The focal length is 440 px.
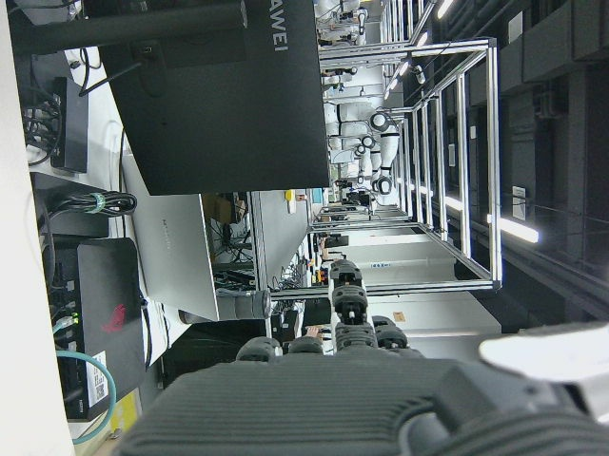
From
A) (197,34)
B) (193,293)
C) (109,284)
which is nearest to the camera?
(197,34)

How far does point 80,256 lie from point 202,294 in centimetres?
25.6

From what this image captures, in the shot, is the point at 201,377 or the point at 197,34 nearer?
the point at 201,377

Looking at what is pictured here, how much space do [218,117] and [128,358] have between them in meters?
0.44

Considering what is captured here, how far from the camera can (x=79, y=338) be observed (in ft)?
2.11

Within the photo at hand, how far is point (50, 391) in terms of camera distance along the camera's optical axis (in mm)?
519

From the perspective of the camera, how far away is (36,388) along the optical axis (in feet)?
1.64

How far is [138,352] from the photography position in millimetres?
796

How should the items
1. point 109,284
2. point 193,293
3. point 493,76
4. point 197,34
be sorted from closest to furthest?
1. point 197,34
2. point 109,284
3. point 193,293
4. point 493,76

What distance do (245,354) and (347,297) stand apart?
0.238 ft

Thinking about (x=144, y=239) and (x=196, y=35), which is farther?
(x=144, y=239)

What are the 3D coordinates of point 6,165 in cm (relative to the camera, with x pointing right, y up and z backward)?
(-33.6, 7.4, -49.3)

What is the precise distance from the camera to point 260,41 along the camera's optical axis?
1.941 ft

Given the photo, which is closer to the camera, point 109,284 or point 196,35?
point 196,35

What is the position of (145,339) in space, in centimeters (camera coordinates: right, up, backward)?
(-32.0, -21.6, -88.0)

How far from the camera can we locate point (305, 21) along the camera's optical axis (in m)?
0.57

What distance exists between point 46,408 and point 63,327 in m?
0.15

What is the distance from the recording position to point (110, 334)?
708 mm

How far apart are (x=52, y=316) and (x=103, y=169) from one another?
0.29 m

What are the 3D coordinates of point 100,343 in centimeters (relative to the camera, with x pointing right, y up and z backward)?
(-31.8, -17.4, -68.3)

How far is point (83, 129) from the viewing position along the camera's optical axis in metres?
0.71

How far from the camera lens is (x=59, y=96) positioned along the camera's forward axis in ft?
2.15

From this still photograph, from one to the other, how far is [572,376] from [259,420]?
5.6cm
